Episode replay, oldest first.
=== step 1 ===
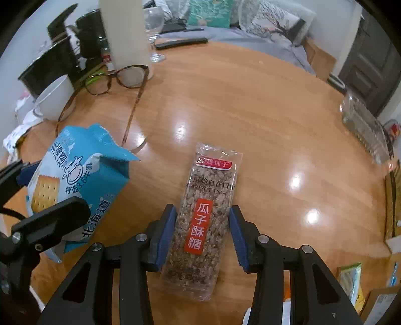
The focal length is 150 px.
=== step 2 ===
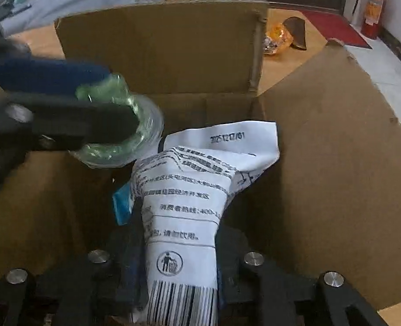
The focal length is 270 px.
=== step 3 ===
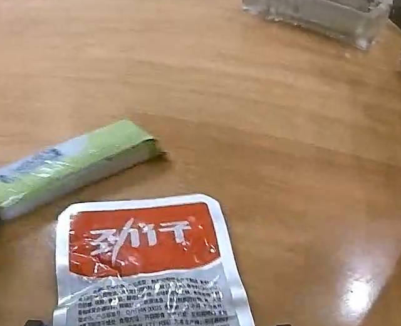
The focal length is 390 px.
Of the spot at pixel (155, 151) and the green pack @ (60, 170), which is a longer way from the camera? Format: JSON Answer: {"value": "spot at pixel (155, 151)"}
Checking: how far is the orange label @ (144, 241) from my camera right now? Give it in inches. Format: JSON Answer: {"value_in": 5.8}
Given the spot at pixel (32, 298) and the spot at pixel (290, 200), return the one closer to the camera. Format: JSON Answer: {"value": "spot at pixel (32, 298)"}
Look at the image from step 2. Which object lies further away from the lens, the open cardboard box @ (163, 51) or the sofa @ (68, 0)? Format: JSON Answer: {"value": "sofa"}
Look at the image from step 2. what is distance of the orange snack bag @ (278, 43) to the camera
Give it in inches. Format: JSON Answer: {"value_in": 16.8}
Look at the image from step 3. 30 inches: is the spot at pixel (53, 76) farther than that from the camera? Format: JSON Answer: {"value": false}
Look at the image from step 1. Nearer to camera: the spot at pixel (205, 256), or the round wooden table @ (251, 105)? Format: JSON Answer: {"value": "spot at pixel (205, 256)"}
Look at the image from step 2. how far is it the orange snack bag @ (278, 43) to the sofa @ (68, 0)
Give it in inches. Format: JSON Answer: {"value_in": 46.2}
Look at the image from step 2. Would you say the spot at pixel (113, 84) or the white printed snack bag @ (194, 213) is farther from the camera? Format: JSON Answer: {"value": "spot at pixel (113, 84)"}
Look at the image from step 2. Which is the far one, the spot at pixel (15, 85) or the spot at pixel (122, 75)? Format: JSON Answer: {"value": "spot at pixel (122, 75)"}
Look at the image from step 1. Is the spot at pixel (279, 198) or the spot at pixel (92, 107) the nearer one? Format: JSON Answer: {"value": "spot at pixel (279, 198)"}
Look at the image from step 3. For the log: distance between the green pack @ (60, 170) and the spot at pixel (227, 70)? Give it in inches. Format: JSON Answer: {"value_in": 6.7}
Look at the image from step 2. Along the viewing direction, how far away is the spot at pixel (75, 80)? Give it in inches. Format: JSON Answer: {"value_in": 4.6}
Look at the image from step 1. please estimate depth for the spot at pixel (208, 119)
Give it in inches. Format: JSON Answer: {"value_in": 7.0}
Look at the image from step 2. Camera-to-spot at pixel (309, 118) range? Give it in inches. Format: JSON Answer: {"value_in": 5.6}
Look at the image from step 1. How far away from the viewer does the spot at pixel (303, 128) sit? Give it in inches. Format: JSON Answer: {"value_in": 7.1}
